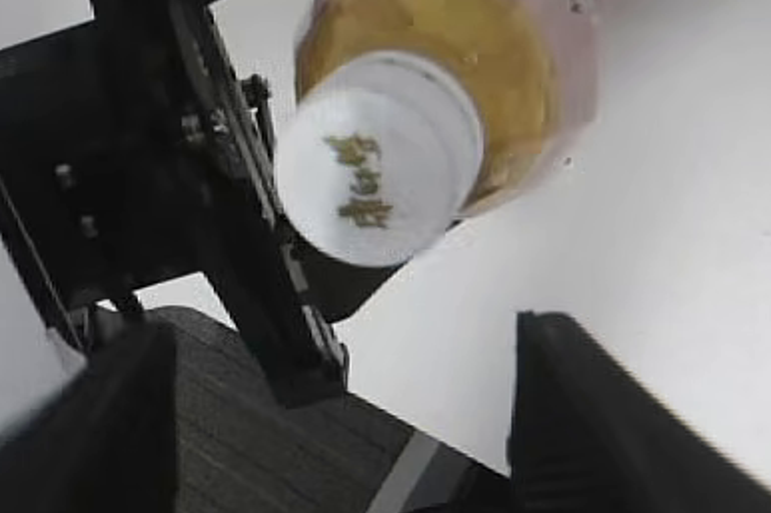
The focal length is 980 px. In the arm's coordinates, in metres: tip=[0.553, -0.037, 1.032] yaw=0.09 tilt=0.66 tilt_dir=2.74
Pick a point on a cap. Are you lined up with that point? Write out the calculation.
Cap: at (376, 180)
Where the gripper would land if it went straight down: (757, 175)
Error right in the image ≈ -0.022 m
Error up in the image ≈ 0.019 m
Image right, in the arm's axes = (cos(yaw), sin(yaw)) = (cos(0.09), sin(0.09)) = (0.996, 0.090)
Image up, in the arm's axes = (-sin(yaw), cos(yaw)) = (-0.090, 0.996)
Move = error right × image right + error up × image up = -0.022 × (0.996, 0.090) + 0.019 × (-0.090, 0.996) = (-0.024, 0.017) m
Goal = tip + move = (0.553, -0.037) + (-0.024, 0.017) = (0.529, -0.020) m
Length of the move = √((-0.024)² + 0.017²) = 0.029 m
Lined up (within 0.02 m)? 0.029 ≥ 0.02, so no
